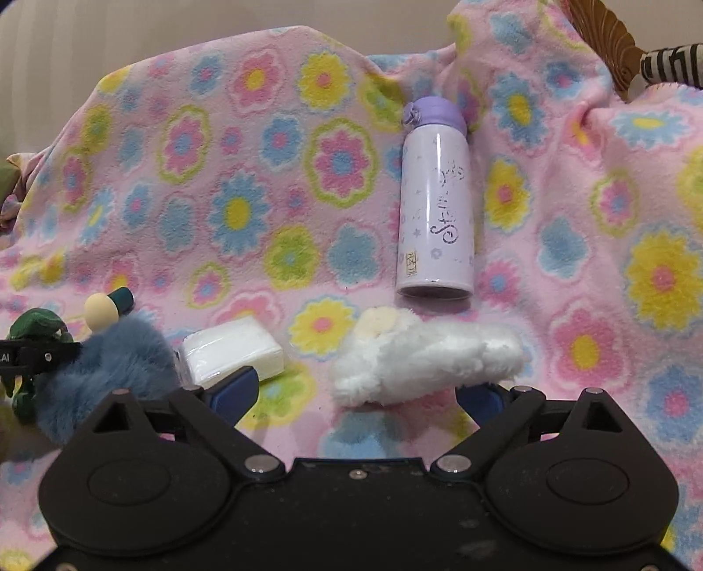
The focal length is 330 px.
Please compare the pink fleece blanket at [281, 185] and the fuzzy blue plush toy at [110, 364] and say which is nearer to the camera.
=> fuzzy blue plush toy
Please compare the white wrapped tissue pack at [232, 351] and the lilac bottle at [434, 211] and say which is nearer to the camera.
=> white wrapped tissue pack
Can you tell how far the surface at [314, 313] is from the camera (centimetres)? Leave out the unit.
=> 26.1
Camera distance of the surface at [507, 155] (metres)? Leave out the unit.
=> 0.252
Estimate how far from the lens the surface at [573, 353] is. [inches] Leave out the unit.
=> 7.1
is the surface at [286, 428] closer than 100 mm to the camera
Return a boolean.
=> false
